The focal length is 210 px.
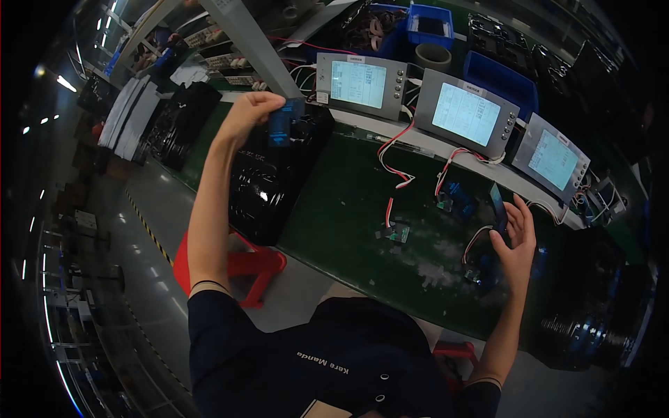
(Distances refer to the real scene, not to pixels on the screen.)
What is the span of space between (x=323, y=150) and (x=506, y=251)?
388 mm

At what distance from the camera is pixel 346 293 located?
0.554 meters

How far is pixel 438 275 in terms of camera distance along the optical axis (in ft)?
1.123

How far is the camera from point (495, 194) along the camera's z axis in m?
0.263

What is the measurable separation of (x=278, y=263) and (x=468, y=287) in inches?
41.50

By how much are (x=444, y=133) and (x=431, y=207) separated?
148mm

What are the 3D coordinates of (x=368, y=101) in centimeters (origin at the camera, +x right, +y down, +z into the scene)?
(5.6, -21.7, 38.8)

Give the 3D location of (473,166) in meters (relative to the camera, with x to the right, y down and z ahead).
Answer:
(0.268, -0.086, 0.363)

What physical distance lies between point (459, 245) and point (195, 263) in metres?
0.452

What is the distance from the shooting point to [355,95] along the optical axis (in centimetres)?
39.2

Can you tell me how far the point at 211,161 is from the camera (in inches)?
10.85

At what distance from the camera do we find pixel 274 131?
1.013 feet

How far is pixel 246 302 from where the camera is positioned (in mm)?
999

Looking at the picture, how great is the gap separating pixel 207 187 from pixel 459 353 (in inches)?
42.79

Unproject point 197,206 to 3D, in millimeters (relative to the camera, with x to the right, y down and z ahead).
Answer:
(-221, -6, 278)

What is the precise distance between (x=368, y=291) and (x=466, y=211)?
0.234m

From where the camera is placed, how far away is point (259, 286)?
1.039m

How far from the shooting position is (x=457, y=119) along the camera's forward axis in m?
0.328
